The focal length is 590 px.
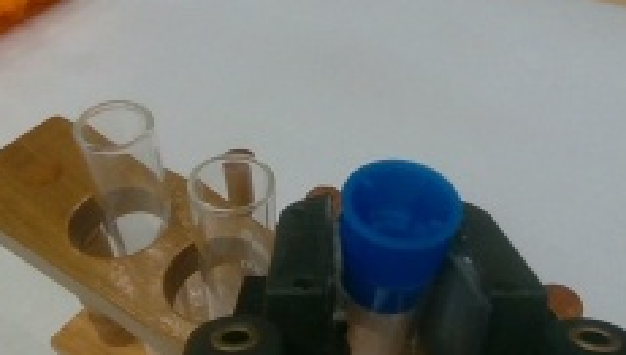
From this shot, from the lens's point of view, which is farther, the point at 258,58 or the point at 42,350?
the point at 258,58

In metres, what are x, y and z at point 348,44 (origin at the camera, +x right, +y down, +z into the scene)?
(0.020, -0.074, 0.337)

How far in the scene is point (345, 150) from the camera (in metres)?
0.27

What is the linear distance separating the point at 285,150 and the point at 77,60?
14.7 centimetres

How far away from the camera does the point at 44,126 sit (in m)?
0.16

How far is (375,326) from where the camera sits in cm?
8.3

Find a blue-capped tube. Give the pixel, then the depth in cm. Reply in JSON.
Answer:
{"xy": [397, 247], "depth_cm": 7.7}

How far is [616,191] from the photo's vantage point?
245 millimetres

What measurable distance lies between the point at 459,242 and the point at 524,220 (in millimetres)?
164

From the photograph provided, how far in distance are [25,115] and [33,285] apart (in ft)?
0.38

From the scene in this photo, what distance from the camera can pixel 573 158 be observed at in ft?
0.85

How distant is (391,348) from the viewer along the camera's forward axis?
0.09 m

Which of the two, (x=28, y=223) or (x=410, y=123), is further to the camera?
(x=410, y=123)

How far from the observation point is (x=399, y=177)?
0.284ft

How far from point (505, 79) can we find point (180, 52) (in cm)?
17.9

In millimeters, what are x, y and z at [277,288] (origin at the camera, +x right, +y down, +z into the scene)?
(-4, 14, 74)

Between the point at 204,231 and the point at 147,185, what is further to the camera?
the point at 147,185

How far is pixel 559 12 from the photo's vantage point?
351 millimetres

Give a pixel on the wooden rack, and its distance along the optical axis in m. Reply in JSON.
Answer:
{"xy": [39, 210], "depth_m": 0.134}
